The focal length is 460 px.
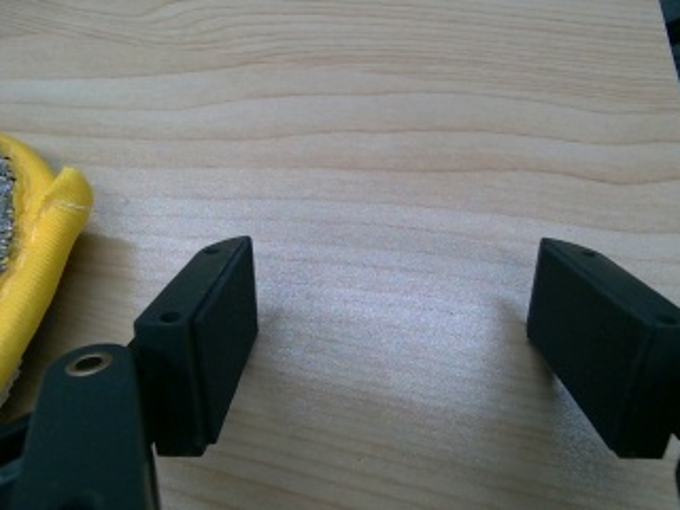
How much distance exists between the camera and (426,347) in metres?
0.105

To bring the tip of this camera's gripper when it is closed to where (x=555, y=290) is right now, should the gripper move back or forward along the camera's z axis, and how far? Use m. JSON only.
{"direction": "back", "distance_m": 0.030}

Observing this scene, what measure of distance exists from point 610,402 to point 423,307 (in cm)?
4.7

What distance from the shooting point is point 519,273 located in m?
0.112

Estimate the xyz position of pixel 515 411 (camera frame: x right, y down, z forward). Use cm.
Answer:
(3.8, 3.4, 9.8)

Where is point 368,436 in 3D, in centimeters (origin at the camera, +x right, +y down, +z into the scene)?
(0.6, 3.8, 9.7)

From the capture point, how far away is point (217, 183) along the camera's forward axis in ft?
0.420

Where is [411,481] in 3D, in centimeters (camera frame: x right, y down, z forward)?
(1.4, 4.6, 9.2)

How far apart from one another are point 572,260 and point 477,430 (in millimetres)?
41

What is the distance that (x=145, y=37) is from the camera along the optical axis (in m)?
0.159

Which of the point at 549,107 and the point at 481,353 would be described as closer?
the point at 481,353

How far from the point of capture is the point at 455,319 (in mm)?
108

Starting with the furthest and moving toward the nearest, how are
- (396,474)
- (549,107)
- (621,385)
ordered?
(549,107), (396,474), (621,385)

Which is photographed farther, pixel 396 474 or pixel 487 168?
pixel 487 168

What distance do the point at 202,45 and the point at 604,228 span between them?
0.136 meters

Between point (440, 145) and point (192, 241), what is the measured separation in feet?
0.241

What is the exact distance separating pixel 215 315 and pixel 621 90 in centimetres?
14.1

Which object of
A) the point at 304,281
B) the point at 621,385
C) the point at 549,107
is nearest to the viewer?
the point at 621,385

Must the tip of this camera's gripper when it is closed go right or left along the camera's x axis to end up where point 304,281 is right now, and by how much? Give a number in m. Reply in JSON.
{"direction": "left", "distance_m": 0.021}

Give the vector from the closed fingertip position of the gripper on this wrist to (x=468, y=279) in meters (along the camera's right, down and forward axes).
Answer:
(0.019, 0.000, 0.000)

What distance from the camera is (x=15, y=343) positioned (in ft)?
0.276

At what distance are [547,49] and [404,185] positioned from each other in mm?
75

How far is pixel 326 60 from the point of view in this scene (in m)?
0.151

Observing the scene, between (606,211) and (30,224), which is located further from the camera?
(606,211)

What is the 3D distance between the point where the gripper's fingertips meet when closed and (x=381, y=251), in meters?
0.009

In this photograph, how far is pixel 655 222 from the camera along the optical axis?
118 millimetres

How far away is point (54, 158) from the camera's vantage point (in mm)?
134
